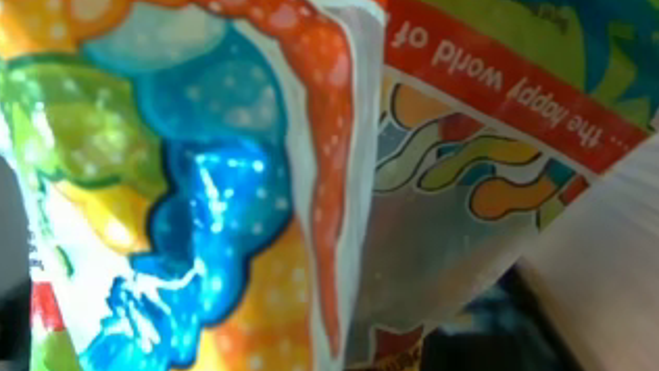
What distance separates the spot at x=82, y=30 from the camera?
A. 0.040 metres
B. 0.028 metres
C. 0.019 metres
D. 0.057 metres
D. 0.057 metres
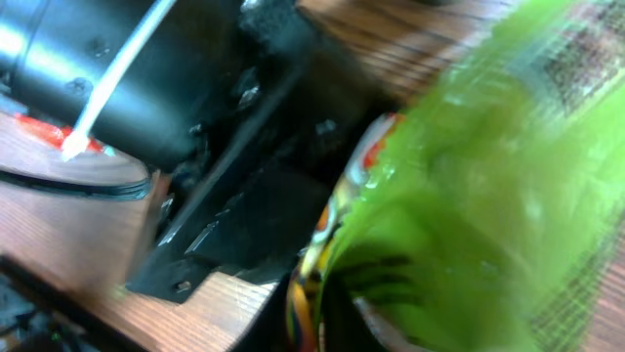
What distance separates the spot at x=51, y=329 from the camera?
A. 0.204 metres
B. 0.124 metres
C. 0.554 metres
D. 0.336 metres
D. 0.336 metres
